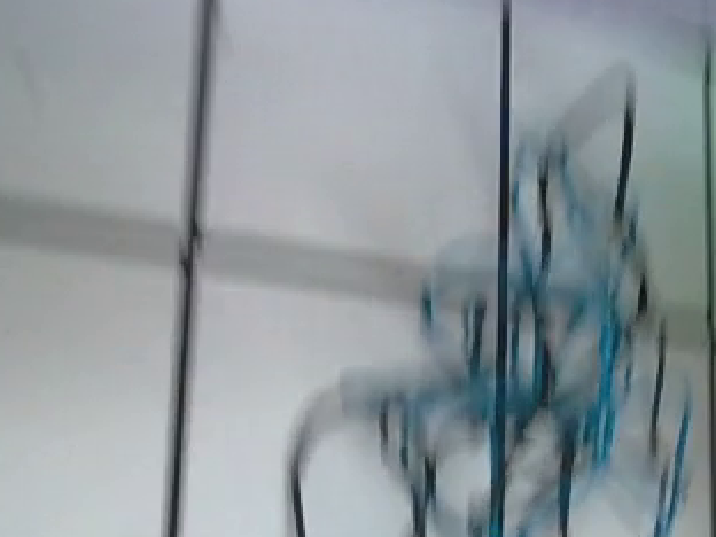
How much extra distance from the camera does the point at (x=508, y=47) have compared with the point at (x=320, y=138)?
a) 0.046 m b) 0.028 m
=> a
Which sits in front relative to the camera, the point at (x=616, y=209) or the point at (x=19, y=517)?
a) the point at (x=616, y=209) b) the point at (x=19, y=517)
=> b
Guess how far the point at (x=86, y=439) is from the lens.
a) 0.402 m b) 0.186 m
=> b
